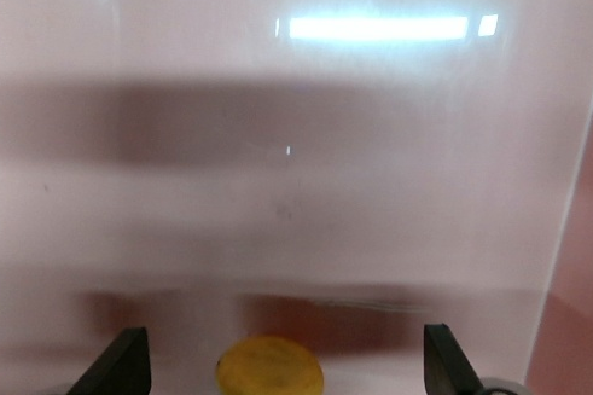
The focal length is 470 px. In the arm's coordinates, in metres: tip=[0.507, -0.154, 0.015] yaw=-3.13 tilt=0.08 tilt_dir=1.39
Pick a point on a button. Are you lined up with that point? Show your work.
Button: pixel (269, 381)
Where the gripper would land: (290, 306)
Error right in the picture ~ -0.006 m
Error up in the picture ~ -0.014 m
Picture right, in the arm's axes = (cos(yaw), sin(yaw)) = (cos(-3.13), sin(-3.13)) = (-1.000, -0.012)
Picture up, in the arm's axes = (-sin(yaw), cos(yaw)) = (0.012, -1.000)
Move = error right * picture right + error up * picture up = -0.006 * (-1.000, -0.012) + (-0.014) * (0.012, -1.000) = (0.006, 0.014) m
Goal = tip + move = (0.507, -0.154) + (0.006, 0.014) = (0.513, -0.140) m
Length of the move = sqrt(0.006**2 + 0.014**2) = 0.015 m
Lined up (within 0.02 m)? 0.015 < 0.02, so yes
